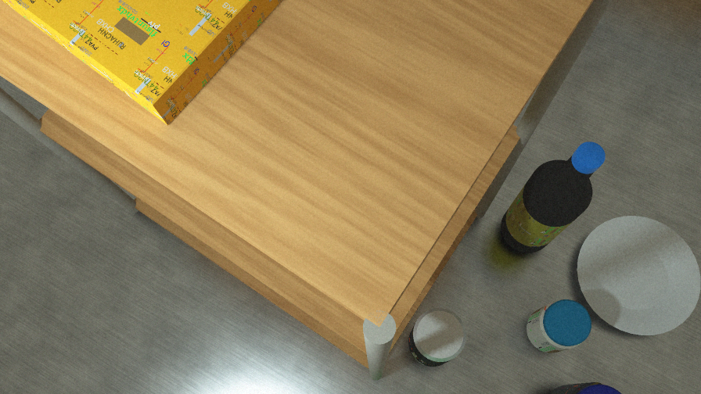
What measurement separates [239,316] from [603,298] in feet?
1.708

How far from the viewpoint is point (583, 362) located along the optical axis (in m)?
0.910

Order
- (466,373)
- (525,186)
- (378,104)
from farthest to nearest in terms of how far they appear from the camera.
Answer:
1. (466,373)
2. (525,186)
3. (378,104)

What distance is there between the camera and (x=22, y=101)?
1.062 meters

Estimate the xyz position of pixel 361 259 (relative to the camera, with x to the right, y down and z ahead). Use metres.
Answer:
(0.006, 0.033, 0.350)

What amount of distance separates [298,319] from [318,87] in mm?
596

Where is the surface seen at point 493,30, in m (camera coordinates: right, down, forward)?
(0.085, -0.099, 0.388)

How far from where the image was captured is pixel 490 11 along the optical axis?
0.392m

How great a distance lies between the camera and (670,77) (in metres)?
1.036

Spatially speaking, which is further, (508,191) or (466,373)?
(508,191)

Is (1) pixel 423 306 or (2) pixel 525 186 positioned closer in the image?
(2) pixel 525 186

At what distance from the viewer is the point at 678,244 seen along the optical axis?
0.936 metres

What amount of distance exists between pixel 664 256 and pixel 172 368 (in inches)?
28.50

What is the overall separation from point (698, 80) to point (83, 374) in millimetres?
1031

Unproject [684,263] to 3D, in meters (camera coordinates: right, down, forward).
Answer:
(0.476, 0.094, 0.931)

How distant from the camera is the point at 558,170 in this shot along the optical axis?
2.458 feet

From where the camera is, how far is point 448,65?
0.383 metres

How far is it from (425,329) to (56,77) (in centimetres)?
55.3

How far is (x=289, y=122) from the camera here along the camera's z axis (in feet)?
1.231

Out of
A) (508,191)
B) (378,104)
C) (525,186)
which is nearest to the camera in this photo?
(378,104)

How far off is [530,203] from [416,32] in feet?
1.519

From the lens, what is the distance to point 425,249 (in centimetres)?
35.0

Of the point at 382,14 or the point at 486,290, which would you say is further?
the point at 486,290
